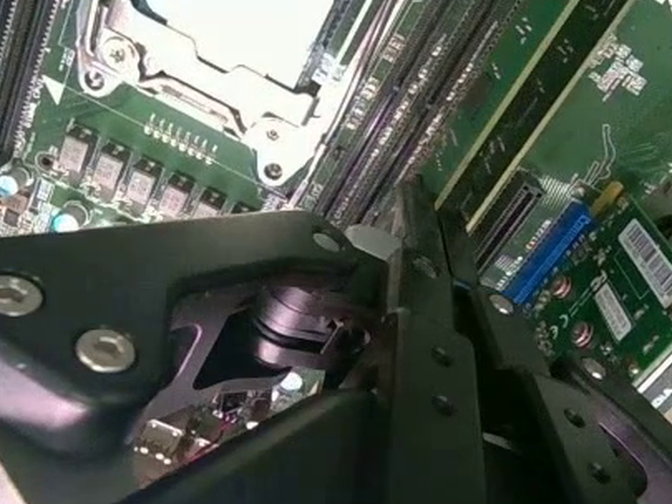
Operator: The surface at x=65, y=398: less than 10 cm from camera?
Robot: Yep
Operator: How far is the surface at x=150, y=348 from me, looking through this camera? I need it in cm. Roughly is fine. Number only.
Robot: 8
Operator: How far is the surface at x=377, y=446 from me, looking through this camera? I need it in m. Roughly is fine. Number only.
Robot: 0.08
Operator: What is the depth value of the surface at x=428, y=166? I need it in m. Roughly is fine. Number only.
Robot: 0.19
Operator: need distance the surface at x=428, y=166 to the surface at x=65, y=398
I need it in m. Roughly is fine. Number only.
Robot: 0.14
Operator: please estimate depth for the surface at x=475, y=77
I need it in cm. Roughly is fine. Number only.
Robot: 18
